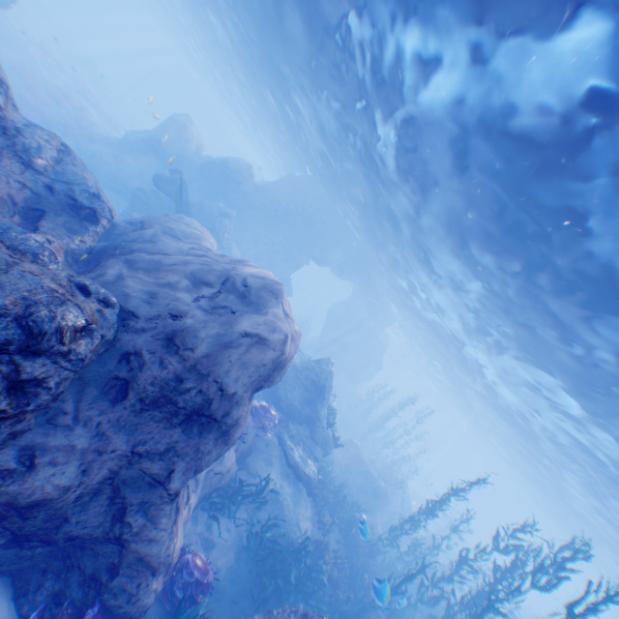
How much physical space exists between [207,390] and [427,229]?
14.0m

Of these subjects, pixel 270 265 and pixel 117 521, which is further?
pixel 270 265

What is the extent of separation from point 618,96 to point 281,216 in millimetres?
24834

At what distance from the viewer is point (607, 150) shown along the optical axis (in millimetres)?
6254

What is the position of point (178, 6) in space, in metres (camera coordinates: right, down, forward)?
(-12.99, -30.06, 30.69)

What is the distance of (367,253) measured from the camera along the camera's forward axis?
101 feet

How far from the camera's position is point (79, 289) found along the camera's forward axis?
14.7 feet

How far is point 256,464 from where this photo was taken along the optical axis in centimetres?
1184

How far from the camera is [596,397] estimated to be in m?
12.5

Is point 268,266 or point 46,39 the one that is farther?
point 46,39

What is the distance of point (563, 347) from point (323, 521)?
39.7 ft

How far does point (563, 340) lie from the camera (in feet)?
38.9

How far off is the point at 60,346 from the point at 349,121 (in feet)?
52.2

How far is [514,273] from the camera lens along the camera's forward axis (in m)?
11.7

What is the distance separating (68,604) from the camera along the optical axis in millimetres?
4816

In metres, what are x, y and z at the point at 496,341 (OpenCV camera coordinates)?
(10.53, 1.82, 17.42)

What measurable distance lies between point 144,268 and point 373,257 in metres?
25.2

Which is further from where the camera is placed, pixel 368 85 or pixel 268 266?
pixel 268 266

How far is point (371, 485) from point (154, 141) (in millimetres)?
29039

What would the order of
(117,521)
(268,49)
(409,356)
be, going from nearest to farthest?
(117,521) → (268,49) → (409,356)

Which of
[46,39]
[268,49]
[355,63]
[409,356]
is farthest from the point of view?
[409,356]

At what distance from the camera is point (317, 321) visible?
6488 centimetres

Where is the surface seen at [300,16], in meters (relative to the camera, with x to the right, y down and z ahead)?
(-0.38, -12.13, 12.84)
